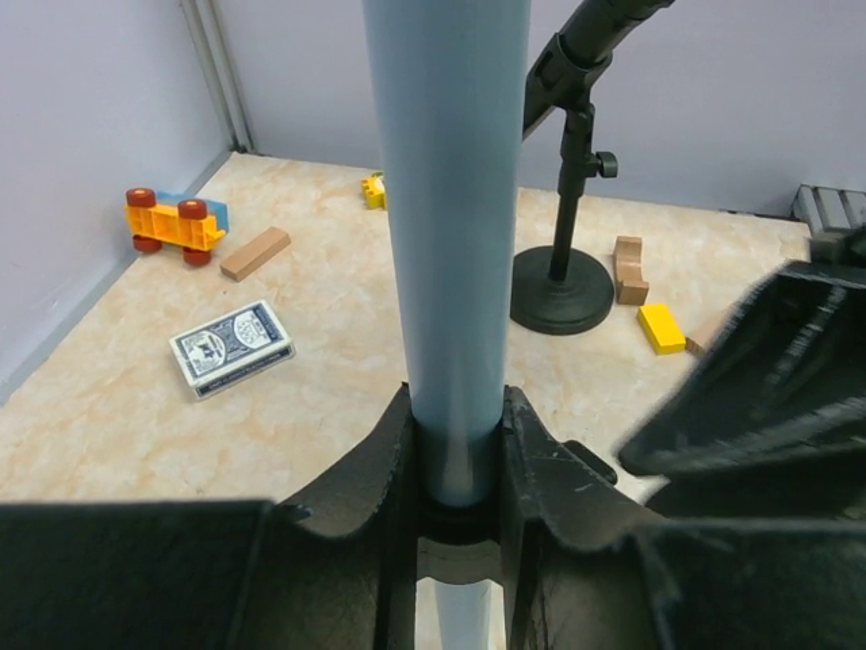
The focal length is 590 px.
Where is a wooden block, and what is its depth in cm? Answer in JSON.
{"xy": [252, 256], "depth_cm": 60.2}
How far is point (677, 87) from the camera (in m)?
0.637
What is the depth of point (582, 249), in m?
0.622
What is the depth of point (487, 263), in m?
0.086
